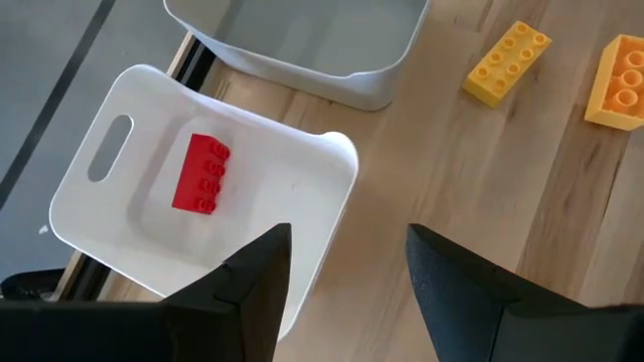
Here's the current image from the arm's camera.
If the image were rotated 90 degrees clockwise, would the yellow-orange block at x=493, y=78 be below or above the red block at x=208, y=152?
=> below
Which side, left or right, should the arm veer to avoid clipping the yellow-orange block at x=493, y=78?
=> left
